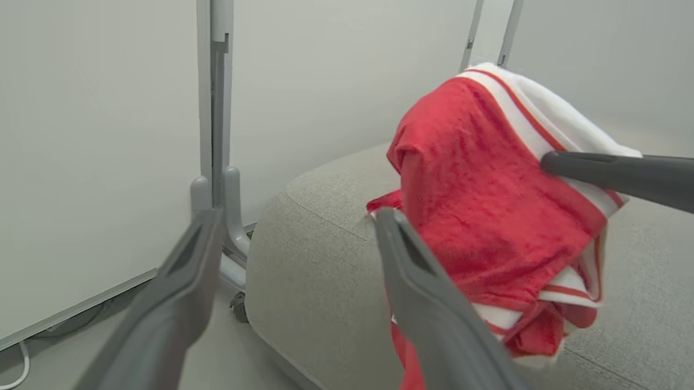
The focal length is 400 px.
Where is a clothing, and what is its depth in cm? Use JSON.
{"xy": [508, 221], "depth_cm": 19.2}
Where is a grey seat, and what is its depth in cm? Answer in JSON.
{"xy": [654, 389], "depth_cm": 29.9}
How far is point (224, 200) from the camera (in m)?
0.86
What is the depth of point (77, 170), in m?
0.60
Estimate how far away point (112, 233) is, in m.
0.68
